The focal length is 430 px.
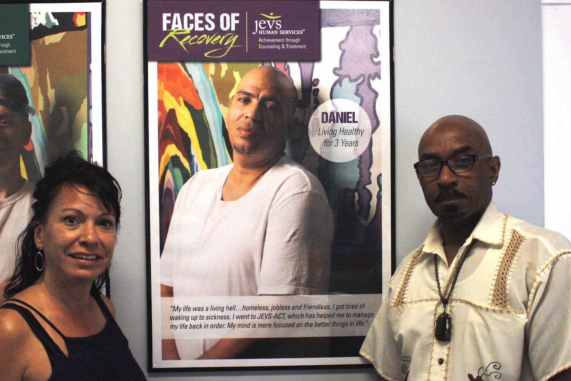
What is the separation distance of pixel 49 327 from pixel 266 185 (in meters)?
0.82

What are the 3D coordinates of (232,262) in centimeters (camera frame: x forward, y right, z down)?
(157, -19, 26)

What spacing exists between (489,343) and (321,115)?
91cm

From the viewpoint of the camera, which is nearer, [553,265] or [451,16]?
[553,265]

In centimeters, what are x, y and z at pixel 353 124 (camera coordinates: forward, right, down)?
(161, 25, -24)

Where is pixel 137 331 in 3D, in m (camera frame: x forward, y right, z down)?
(1.57, -0.54, 0.52)

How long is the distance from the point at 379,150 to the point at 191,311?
91 centimetres

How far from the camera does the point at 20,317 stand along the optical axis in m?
1.06

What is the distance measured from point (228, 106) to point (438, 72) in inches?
31.5

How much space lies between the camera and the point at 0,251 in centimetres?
153

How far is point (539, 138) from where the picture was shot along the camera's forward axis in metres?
1.65

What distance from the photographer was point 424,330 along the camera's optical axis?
1.25 metres

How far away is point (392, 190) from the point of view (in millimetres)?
1618

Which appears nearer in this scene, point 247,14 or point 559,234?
point 559,234

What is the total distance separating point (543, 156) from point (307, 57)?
0.97m

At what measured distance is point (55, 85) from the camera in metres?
1.56

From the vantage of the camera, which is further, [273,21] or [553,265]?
[273,21]

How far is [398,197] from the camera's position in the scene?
1.64 metres

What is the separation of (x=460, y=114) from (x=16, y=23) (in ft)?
5.50

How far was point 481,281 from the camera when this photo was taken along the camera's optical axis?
1192 mm

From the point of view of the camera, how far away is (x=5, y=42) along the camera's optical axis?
61.3 inches
